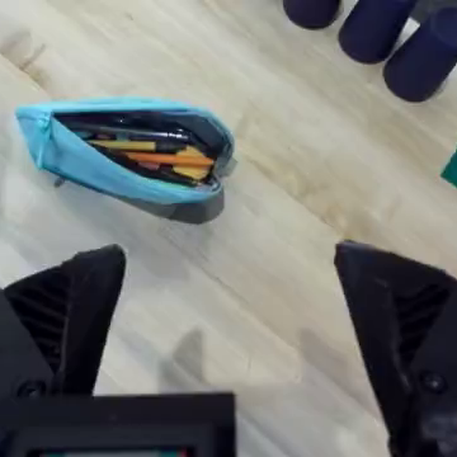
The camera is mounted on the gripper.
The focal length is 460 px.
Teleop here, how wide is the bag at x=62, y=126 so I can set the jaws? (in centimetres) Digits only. 10.3
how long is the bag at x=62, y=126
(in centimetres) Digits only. 21.9
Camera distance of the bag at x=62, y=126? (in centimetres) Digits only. 44.9
